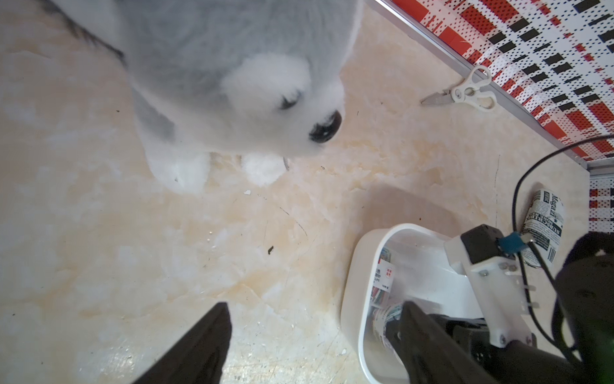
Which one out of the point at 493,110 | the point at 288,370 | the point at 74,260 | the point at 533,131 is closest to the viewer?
the point at 74,260

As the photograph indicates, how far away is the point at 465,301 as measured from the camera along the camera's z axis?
1.151 feet

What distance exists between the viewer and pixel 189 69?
0.226 feet

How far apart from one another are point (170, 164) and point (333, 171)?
18.3 centimetres

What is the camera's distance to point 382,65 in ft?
1.102

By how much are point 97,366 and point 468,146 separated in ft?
1.823

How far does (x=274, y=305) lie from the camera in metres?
0.260

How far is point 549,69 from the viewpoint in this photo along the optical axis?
414mm

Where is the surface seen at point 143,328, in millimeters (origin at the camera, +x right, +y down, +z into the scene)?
(-154, 121, 218)

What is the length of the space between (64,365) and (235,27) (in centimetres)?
29.4

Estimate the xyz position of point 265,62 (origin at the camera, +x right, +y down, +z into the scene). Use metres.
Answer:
(-0.013, -0.039, 0.072)

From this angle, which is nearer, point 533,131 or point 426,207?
point 426,207

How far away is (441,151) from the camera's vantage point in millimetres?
367

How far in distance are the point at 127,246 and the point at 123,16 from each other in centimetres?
21.8

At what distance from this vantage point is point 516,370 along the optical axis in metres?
0.164

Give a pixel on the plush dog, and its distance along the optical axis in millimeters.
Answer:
(232, 60), 69 millimeters

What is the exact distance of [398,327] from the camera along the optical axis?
254 millimetres

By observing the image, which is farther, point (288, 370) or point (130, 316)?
point (288, 370)
